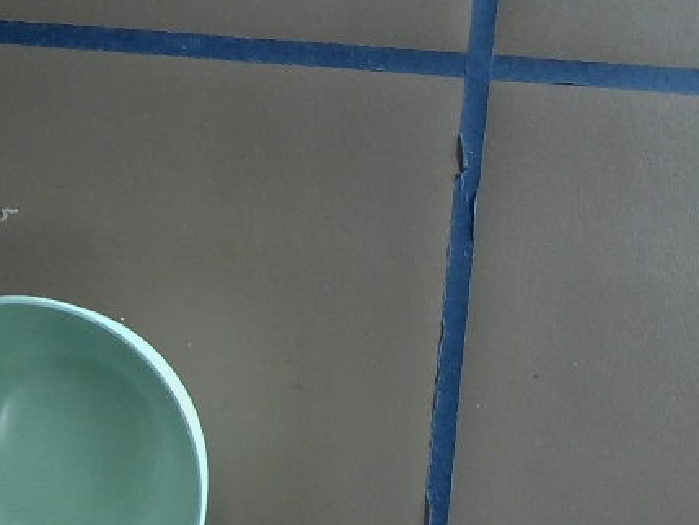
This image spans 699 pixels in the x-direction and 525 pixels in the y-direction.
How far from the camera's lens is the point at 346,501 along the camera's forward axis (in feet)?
1.050

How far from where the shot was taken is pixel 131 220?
12.52 inches

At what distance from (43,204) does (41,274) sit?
3.0cm

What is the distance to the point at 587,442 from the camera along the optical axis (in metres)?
0.314

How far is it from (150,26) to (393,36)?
0.335 feet

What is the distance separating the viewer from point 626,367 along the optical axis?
0.312 meters

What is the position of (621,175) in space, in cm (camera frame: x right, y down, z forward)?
(11.1, -3.6, 30.8)

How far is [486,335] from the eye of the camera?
1.029ft

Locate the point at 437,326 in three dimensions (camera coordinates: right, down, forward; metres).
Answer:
(0.036, 0.027, 0.314)

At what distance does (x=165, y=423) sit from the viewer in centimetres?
30.9

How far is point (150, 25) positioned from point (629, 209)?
21.3cm

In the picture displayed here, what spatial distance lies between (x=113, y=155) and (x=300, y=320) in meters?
0.106

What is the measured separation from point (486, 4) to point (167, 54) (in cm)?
13.4

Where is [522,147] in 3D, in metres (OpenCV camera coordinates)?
(0.071, -0.047, 0.309)

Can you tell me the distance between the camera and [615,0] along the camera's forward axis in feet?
0.999

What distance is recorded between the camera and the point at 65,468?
1.038 ft

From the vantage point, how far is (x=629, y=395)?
0.312 meters

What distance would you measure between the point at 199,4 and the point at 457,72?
0.111 m
